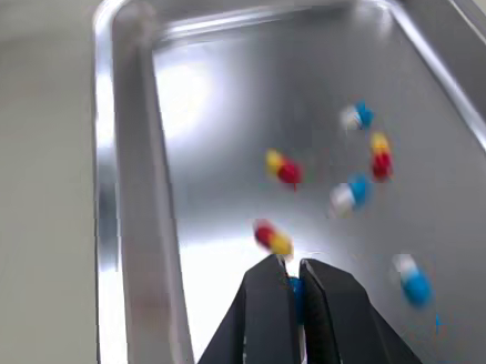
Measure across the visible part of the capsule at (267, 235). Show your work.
Real size ≈ 2.1 cm
Opposite edges: (254, 226), (292, 253)
Size in the image = √((292 - 254)² + (253 - 226)²) = 47 px
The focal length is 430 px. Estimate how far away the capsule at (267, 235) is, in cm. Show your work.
Distance = focal length · real size / size in the image = 430 · 2.1 / 47 = 19.2 cm
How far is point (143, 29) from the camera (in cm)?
27.0
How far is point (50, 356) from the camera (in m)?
0.170
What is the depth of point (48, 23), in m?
0.288
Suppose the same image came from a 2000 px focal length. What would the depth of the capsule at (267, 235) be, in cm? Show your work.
Distance = focal length · real size / size in the image = 2000 · 2.1 / 47 = 89.4 cm
